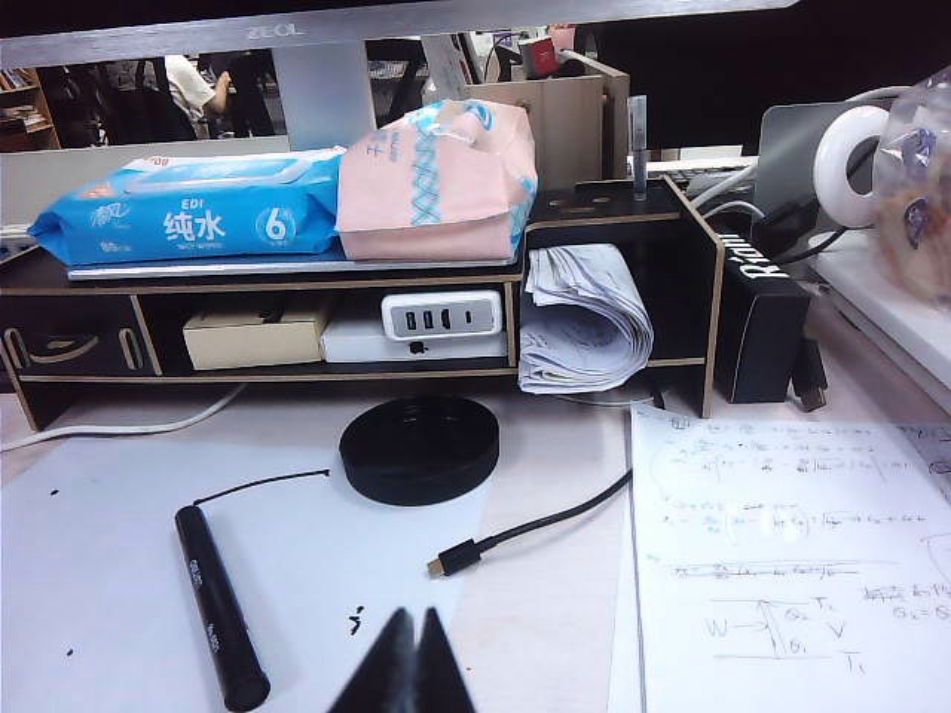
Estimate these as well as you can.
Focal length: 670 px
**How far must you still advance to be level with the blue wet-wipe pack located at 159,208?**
34.1 cm.

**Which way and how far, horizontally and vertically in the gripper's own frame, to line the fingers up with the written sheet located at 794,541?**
Right: 16.1 cm; down: 17.6 cm.

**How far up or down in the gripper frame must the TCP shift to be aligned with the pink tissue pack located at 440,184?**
Down: 4.3 cm.

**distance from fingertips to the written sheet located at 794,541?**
30.0 cm.

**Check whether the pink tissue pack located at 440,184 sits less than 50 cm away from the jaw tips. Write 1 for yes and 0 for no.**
1

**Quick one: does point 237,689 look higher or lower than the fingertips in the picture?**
Lower.

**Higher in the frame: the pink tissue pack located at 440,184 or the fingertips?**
The pink tissue pack located at 440,184.

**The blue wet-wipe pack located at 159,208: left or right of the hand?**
Left.

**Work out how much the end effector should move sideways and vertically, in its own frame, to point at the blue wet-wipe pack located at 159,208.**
Left: 20.0 cm; down: 6.2 cm.

